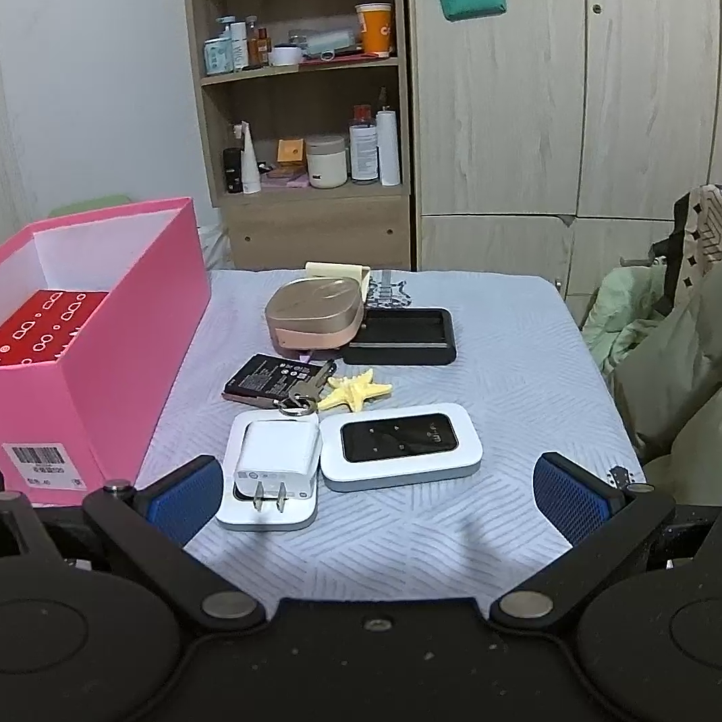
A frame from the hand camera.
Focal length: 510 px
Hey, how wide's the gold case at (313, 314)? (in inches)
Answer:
Around 2.9 inches across.
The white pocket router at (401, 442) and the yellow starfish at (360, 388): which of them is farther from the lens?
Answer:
The yellow starfish is the farther one.
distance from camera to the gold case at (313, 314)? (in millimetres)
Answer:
Somewhere near 366 millimetres.
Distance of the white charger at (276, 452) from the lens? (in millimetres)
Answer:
Depth: 263 millimetres.
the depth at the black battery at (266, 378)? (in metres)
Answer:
The camera is 0.365 metres from the black battery at (266, 378).
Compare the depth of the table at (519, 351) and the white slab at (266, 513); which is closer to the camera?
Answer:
It's the white slab.
